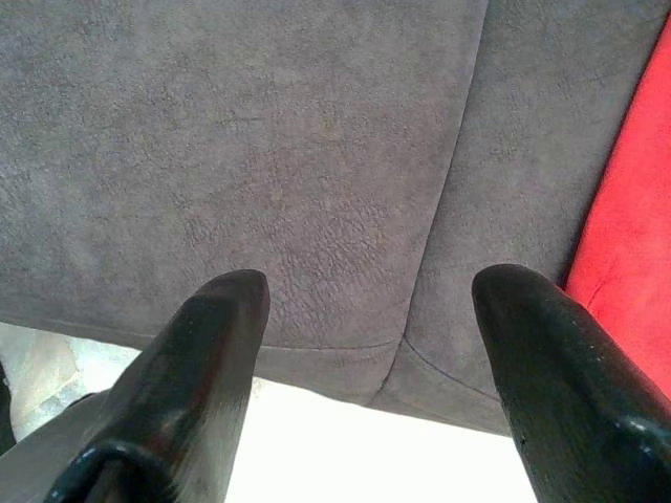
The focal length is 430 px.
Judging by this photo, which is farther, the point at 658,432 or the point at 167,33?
the point at 167,33

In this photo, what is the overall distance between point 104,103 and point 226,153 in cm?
6.2

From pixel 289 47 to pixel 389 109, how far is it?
0.062 m

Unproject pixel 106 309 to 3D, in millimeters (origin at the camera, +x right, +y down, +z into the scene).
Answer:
(-131, 40, 241)

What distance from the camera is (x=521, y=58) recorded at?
0.824ft

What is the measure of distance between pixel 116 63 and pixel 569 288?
0.839 feet

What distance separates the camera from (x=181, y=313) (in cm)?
7.4

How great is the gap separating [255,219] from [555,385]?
18.0 cm

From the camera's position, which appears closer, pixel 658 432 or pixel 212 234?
pixel 658 432

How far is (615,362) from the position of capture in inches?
2.40

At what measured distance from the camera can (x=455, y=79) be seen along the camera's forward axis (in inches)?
9.77

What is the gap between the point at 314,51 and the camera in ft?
0.724

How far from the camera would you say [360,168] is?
232mm

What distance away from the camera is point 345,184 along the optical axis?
23.1cm

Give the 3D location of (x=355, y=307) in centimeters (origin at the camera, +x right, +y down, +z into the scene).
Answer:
(1.3, 3.9, 25.0)

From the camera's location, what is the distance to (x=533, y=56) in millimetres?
251

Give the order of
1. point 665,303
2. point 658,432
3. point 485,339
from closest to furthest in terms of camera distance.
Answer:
point 658,432, point 485,339, point 665,303

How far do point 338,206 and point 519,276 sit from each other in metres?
0.150

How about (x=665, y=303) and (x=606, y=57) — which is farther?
(x=606, y=57)

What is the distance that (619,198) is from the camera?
22.0cm

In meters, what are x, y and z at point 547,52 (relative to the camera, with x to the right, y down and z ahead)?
(0.127, -0.112, 0.251)

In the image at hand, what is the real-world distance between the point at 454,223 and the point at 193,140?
15.1 cm

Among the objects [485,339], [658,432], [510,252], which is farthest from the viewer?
[510,252]
